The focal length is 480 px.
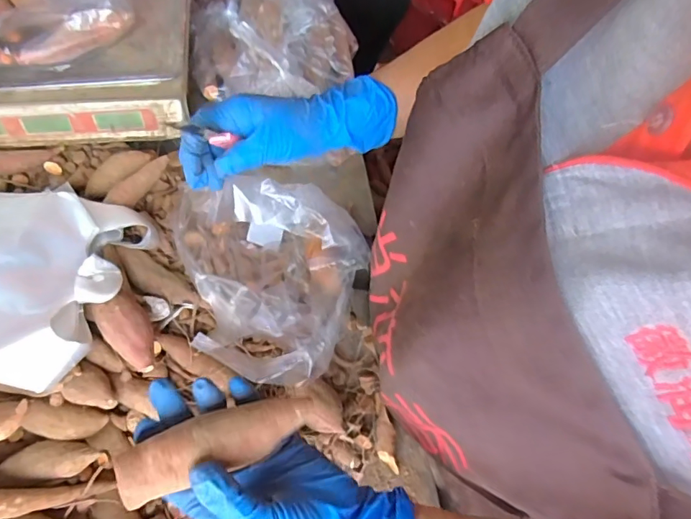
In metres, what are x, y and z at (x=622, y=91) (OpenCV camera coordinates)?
(0.112, -0.070, 0.211)

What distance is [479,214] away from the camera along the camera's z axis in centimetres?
25.0

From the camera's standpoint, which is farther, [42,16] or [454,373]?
[42,16]

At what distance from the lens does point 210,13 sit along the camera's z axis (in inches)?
24.13

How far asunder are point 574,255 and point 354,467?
1.071 feet

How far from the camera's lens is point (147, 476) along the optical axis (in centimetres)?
26.9

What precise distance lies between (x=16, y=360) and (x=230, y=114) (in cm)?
26.7

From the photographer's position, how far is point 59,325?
0.395m

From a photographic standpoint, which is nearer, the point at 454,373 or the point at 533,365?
the point at 533,365

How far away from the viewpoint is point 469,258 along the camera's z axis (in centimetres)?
24.9

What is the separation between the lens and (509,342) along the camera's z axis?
0.226 metres

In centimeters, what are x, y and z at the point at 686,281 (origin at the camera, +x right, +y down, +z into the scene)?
(11.1, 0.7, 17.4)

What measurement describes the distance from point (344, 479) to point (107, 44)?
517 millimetres

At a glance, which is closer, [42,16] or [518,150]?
[518,150]

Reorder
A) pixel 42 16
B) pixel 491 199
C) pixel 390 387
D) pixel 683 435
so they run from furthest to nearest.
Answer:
1. pixel 42 16
2. pixel 390 387
3. pixel 491 199
4. pixel 683 435

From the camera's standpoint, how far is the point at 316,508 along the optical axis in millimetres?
293

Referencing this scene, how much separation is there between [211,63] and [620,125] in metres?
0.524

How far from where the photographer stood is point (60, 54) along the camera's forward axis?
49.0cm

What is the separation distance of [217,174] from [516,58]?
23.1 cm

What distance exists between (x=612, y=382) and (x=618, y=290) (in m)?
0.036

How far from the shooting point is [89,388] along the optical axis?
1.339 feet

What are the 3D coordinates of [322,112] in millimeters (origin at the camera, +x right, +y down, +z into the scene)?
(-19, -114, 366)

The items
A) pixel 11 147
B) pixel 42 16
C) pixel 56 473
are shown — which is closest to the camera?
pixel 56 473
